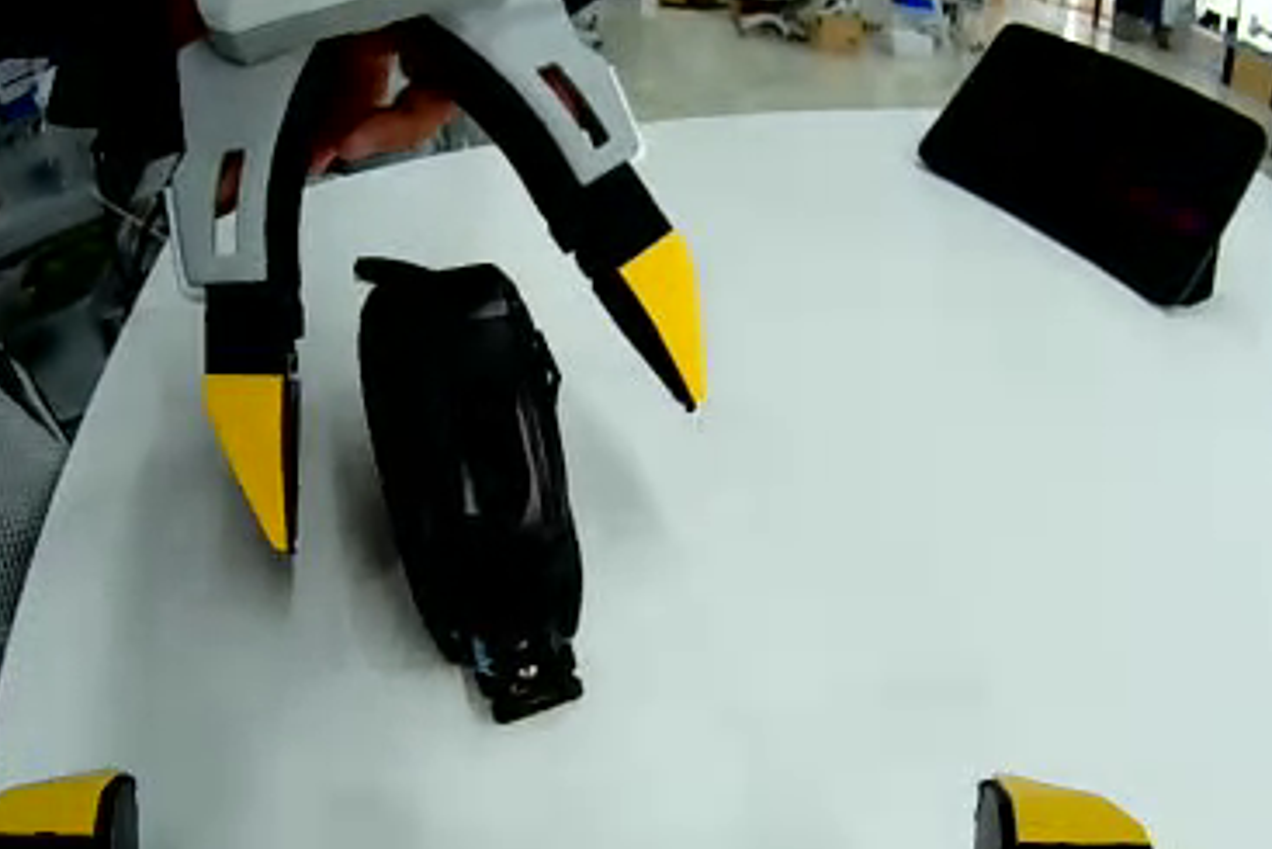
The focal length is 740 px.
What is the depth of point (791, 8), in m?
3.543
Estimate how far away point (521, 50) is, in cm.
16.8
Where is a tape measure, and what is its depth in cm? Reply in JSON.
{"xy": [469, 452], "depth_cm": 17.7}
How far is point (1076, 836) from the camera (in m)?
0.070
